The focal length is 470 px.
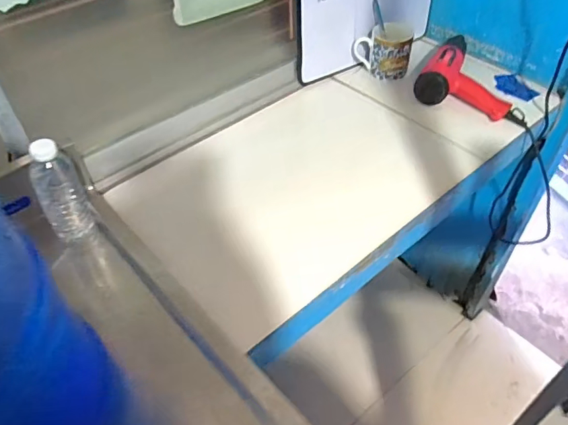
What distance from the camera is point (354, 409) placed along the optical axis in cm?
138.4

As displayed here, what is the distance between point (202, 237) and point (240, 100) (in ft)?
1.201

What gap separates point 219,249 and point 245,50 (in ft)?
1.961

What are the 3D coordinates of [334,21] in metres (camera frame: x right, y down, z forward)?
(0.107, -0.402, 0.986)

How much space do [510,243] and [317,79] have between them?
69.4 centimetres

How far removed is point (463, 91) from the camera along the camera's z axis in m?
0.979

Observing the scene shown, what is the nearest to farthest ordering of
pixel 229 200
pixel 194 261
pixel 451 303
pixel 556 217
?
pixel 194 261 → pixel 229 200 → pixel 451 303 → pixel 556 217

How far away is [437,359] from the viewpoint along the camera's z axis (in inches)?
57.99

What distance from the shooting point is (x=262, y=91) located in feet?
3.303

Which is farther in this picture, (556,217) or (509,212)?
(556,217)

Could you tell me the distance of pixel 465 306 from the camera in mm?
1561

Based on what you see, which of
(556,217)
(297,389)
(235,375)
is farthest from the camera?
(556,217)

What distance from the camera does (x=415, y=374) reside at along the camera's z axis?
144.9 centimetres

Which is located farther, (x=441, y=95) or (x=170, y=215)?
(x=441, y=95)

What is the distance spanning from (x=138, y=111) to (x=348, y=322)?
93.3 centimetres

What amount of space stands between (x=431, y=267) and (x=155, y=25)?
115.5 cm

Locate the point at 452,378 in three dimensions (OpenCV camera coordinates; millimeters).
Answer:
(516, 509, 1437)

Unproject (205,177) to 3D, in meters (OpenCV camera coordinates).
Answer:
(-0.141, -0.062, 0.846)

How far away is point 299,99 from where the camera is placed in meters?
1.036

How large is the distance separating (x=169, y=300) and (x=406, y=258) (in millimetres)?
1210

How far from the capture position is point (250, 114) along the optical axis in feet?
3.306

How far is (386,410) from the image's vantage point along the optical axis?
138.4cm

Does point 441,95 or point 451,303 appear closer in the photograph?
point 441,95
